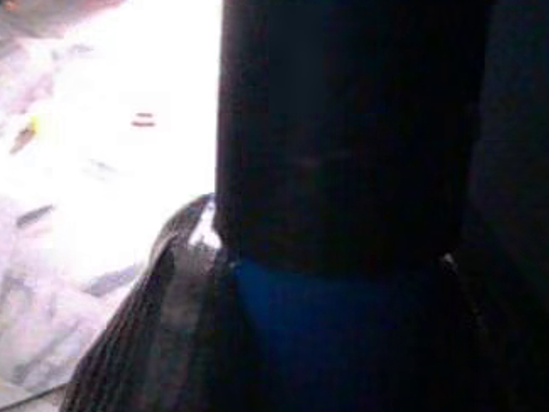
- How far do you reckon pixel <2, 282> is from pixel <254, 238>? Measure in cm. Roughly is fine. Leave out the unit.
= 109
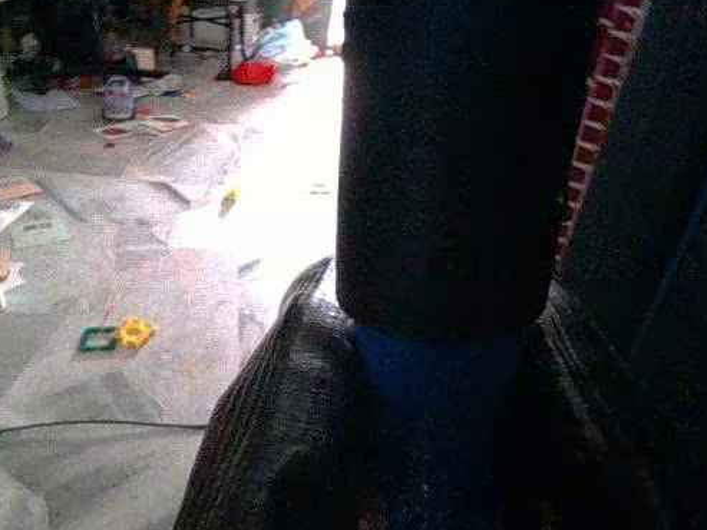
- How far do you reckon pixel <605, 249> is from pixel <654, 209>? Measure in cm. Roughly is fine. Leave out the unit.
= 5
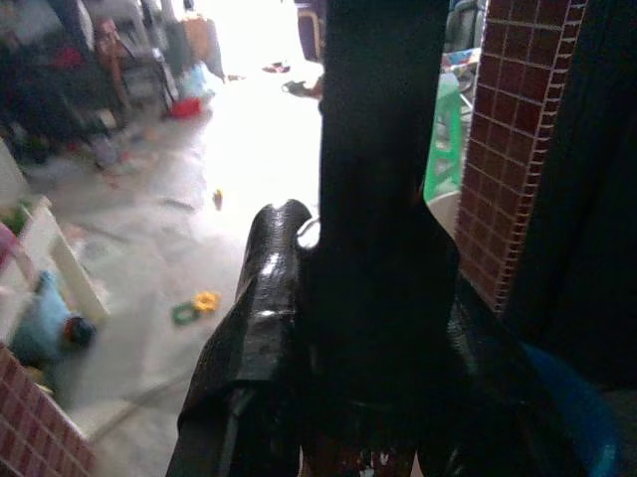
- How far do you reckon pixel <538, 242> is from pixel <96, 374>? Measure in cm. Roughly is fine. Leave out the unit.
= 93
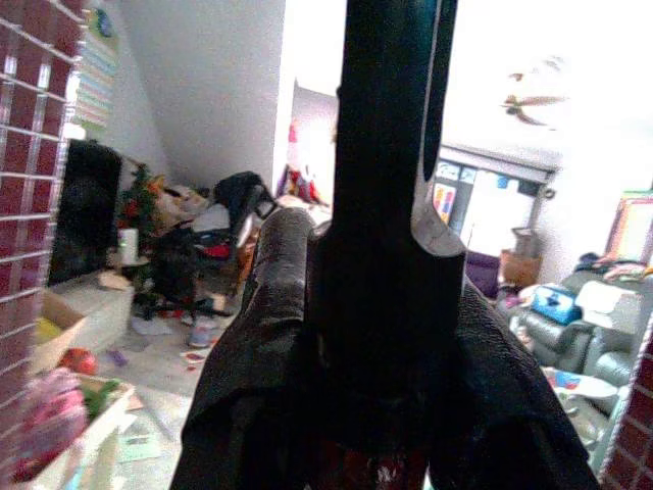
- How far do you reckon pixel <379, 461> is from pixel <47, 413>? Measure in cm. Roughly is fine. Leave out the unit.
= 87
